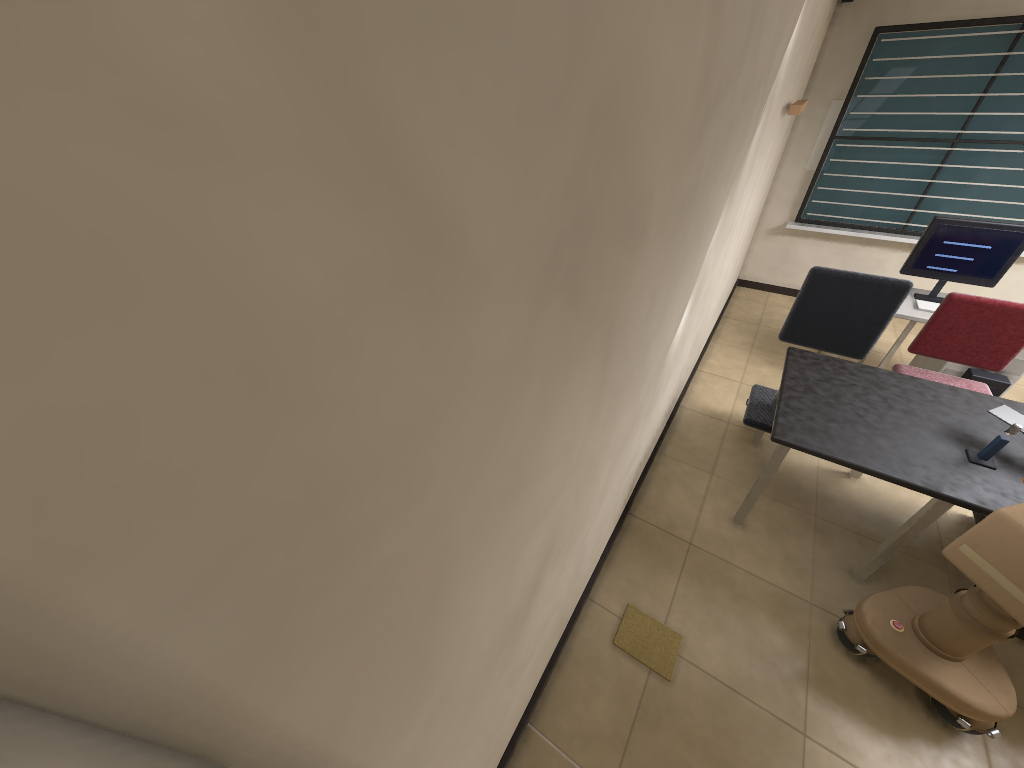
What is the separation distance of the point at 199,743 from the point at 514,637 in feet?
2.772

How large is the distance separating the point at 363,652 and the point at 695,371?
356.5cm

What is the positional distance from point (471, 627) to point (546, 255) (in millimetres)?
631

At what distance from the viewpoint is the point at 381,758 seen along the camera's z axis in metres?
0.528

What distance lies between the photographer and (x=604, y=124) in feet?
1.512

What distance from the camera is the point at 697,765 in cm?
150.0

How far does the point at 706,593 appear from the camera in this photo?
199.9cm

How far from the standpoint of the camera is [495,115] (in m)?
0.302

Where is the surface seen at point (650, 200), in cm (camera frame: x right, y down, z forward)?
(26.3, -34.8, 71.5)

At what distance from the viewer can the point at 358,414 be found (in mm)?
285

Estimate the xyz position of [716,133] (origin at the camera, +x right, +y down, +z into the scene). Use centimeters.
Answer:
(54.5, -66.7, 100.3)

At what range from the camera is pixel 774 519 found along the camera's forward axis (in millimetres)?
2322

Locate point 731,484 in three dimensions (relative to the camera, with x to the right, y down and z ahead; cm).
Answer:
(147.5, 67.5, 253.1)

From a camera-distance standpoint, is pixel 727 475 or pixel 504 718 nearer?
pixel 504 718

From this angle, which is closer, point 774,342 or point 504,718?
point 504,718

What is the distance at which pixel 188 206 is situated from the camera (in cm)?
16.5

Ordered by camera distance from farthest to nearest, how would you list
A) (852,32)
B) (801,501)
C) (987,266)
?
(852,32) > (987,266) > (801,501)

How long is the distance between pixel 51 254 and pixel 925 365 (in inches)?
178.77

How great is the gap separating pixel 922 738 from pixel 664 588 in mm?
1048

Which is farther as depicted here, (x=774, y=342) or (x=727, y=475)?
(x=774, y=342)

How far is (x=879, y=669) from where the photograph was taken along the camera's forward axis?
1.725m

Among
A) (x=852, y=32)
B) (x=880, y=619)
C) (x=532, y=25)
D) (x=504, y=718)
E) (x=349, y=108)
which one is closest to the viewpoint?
(x=349, y=108)

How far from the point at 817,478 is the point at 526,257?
3.064 meters
